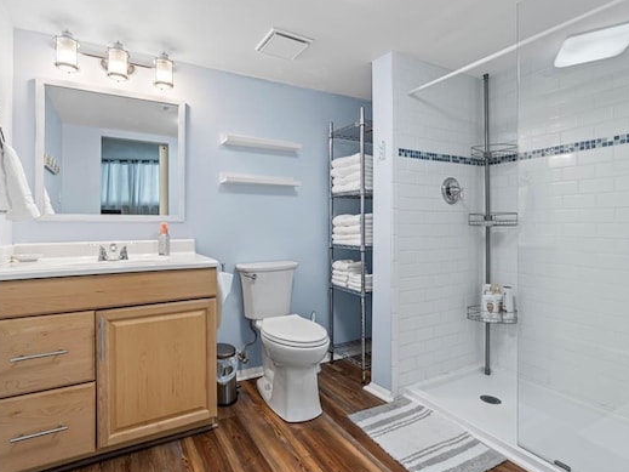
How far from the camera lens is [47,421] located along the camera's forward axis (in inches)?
54.0

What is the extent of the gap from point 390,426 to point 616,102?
2087 mm

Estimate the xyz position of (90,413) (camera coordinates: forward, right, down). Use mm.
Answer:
(1460, -995, 783)

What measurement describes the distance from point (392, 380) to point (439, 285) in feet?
2.36

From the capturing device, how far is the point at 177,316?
1.66m

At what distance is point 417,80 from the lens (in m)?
2.31

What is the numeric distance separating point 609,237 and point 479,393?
1.18 m

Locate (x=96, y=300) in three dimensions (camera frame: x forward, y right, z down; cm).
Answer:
(147, -98, 29)

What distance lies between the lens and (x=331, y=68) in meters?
2.35

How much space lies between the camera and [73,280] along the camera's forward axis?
4.67ft

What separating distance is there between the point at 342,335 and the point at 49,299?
2.09 meters

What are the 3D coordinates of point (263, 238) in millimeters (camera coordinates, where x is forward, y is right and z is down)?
(2460, -376, 16)

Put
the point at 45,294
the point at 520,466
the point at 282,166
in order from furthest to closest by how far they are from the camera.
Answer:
the point at 282,166
the point at 520,466
the point at 45,294

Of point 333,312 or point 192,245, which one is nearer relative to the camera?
point 192,245

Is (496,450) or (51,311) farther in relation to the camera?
(496,450)

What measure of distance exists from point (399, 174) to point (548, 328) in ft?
4.19

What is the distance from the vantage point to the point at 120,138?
200cm

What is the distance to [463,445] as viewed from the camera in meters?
1.76

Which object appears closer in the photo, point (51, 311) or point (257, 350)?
point (51, 311)

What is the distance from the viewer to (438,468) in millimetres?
1585

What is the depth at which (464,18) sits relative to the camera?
1851mm

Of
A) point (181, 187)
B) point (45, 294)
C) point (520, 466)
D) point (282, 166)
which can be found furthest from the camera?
point (282, 166)

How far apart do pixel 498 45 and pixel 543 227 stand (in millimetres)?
1144
